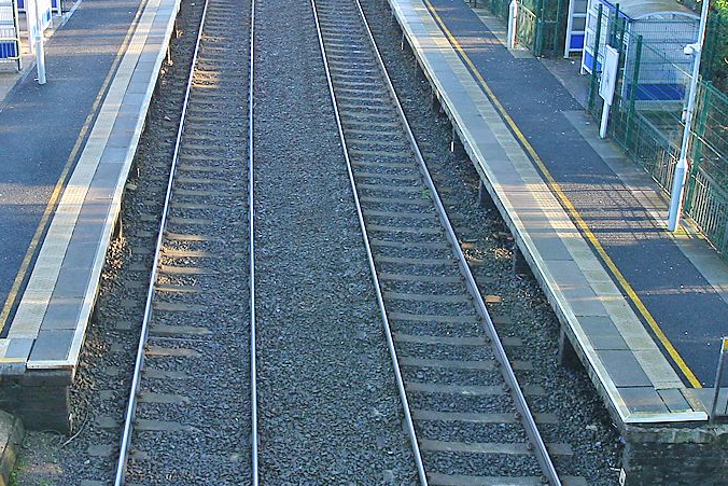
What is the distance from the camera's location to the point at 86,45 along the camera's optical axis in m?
25.2

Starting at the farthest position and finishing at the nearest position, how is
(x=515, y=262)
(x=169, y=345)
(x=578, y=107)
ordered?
(x=578, y=107)
(x=515, y=262)
(x=169, y=345)

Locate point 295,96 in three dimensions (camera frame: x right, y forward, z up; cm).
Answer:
(-154, 2345, 328)

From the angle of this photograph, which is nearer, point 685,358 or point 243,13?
point 685,358

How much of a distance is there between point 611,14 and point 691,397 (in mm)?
10783

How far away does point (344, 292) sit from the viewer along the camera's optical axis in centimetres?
1488

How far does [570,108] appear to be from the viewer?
21756 mm

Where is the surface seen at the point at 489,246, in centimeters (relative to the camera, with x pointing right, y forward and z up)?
(191, 1664, -2)

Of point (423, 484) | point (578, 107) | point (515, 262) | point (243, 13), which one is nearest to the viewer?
point (423, 484)

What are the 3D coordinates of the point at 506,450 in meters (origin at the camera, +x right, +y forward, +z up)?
(1.50, 11.74, -2.20)

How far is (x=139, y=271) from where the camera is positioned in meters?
15.2

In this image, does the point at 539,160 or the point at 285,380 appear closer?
the point at 285,380

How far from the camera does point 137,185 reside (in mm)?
18196

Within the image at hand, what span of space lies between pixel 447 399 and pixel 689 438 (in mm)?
2751

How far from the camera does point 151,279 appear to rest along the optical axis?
47.5 feet

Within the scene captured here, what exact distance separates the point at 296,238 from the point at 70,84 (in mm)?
8487

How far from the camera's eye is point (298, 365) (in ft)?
42.8

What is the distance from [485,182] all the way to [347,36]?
11.9m

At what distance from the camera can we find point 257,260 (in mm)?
15614

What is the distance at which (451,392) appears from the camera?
41.7 ft

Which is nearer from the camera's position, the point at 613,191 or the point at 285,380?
the point at 285,380

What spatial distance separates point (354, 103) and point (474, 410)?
11.9 m

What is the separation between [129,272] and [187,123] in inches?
271
